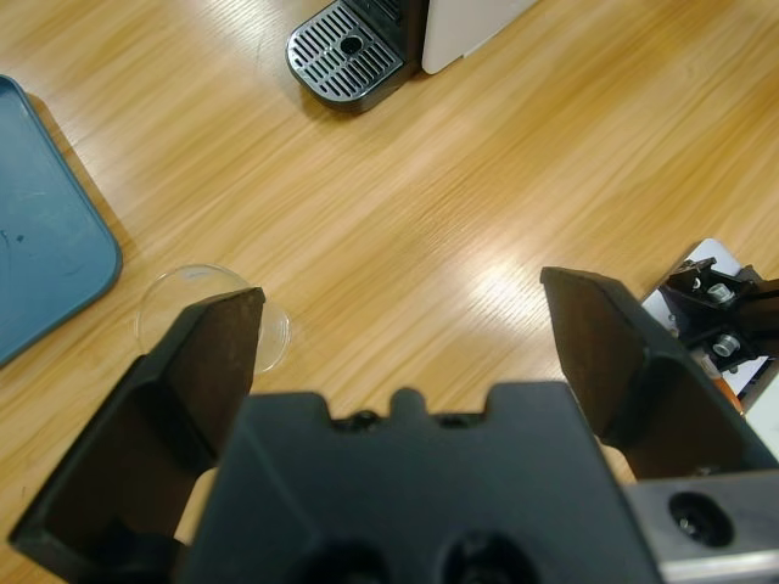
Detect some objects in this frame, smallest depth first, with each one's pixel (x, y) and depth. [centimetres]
1. blue tray: [59, 256]; 28.8 cm
2. black coffee machine: [351, 55]; 29.8 cm

